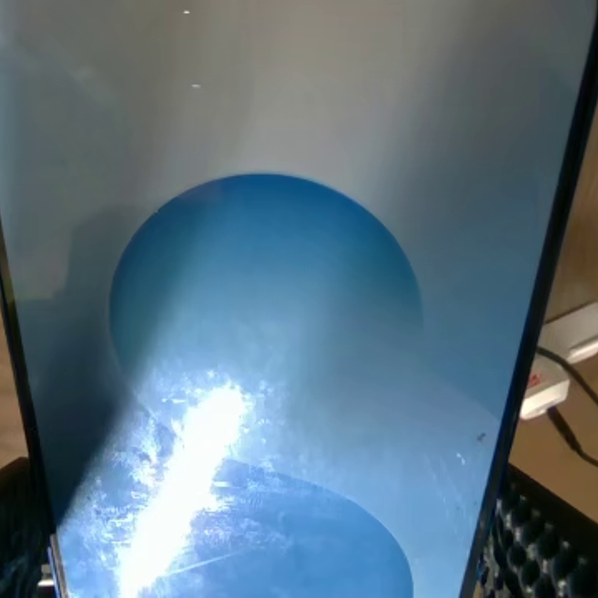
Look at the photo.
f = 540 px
Is the white adaptor in the direction the gripper goes when it moves right in the camera image?
=> yes
If you reflected this image in a mirror held along its side edge, would the reflection show the white adaptor to the left or right of the phone?
=> left
Would the phone have a bigger row number than the white adaptor in an image array where row 0 is the top?
=> no
